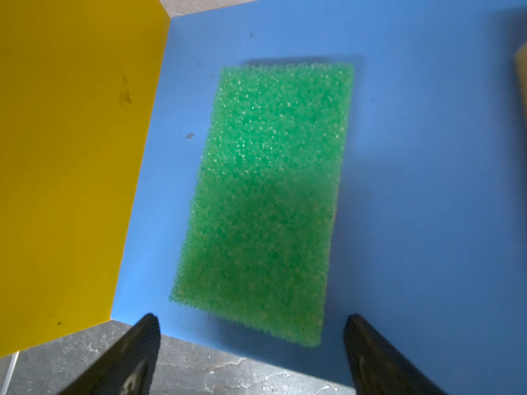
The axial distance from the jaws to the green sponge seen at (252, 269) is 0.014 m.
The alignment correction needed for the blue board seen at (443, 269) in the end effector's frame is 0.081 m to the right and 0.021 m up.
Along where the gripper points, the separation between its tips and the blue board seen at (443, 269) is 0.008 m.
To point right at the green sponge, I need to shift 0.001 m to the right and 0.015 m up.
